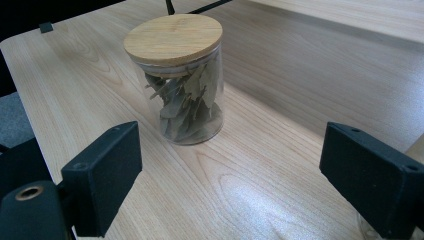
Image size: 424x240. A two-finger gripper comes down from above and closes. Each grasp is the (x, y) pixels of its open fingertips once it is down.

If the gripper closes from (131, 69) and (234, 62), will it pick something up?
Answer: Yes

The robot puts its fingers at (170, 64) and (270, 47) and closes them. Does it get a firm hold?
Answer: No

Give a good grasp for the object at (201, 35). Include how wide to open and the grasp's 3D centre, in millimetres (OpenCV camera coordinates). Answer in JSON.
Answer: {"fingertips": [[122, 82], [236, 60]], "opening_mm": 89, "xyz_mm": [-24, -38, 168]}

